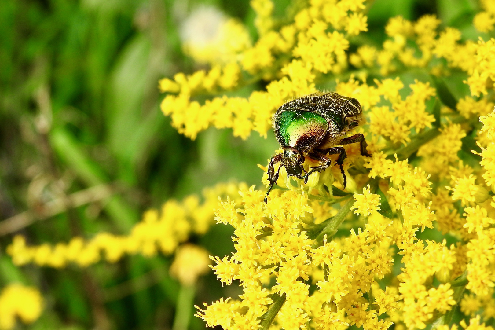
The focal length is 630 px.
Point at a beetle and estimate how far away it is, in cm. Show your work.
Pixel: (314, 133)
Endpoints: (268, 169), (358, 101)
Apparent size = sqrt((358 - 268)**2 + (169 - 101)**2) = 113 px
Actual size ~ 1.5 cm
Depth = focal length * actual size / apparent size = 630 * 1.5 / 113 = 8.4 cm
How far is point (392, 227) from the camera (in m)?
0.080
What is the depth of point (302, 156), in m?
0.083
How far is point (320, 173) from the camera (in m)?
0.080
